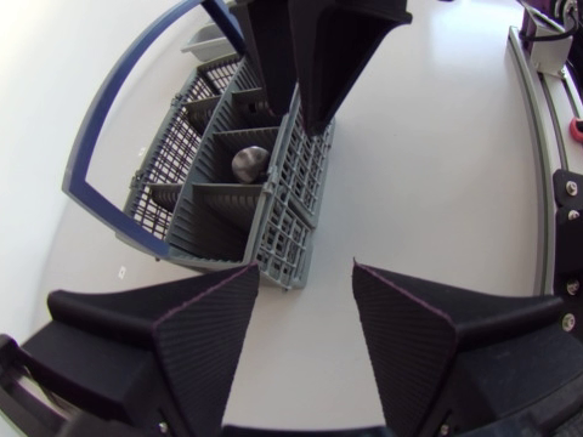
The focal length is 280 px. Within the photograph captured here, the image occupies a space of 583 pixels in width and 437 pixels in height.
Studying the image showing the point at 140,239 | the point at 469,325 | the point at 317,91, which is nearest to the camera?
the point at 469,325

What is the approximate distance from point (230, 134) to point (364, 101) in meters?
0.195

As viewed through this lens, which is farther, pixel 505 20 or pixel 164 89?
pixel 164 89

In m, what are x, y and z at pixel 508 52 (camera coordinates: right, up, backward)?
(0.336, 0.251, -0.268)

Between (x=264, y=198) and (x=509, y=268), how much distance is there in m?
0.227

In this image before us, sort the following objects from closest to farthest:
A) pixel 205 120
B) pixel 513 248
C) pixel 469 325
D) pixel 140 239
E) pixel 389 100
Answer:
pixel 469 325 < pixel 140 239 < pixel 513 248 < pixel 205 120 < pixel 389 100

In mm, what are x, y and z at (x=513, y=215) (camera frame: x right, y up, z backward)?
(217, -2, -207)

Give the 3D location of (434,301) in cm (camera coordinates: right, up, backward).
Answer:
(3.2, -1.9, -5.5)

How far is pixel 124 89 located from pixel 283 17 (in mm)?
717

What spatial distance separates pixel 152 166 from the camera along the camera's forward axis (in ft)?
0.801

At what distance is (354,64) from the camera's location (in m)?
0.117

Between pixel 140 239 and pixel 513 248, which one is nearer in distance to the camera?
pixel 140 239

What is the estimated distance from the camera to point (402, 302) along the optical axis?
64 mm

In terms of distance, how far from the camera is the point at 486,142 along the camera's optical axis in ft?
0.796

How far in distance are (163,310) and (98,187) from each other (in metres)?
0.594

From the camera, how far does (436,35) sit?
0.325 metres

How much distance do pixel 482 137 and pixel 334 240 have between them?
0.677ft

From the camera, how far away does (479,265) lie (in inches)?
8.18

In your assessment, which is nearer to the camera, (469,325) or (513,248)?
(469,325)

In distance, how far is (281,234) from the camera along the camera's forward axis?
0.633 feet

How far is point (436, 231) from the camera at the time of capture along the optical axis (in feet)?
0.769

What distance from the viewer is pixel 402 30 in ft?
1.160

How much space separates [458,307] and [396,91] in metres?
0.334
